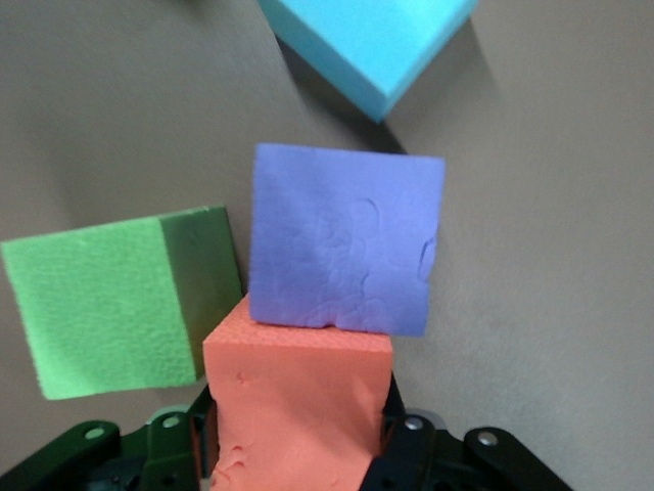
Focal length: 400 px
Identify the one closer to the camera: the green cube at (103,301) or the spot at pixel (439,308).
It looks like the green cube at (103,301) is nearer.

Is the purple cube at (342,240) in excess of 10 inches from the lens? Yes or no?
No.

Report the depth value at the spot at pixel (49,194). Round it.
About 8 inches.

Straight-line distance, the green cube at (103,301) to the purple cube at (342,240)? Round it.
~3 inches

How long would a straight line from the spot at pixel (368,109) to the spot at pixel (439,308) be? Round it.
The distance is about 4 inches.

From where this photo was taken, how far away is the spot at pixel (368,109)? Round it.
Estimated at 6 inches.

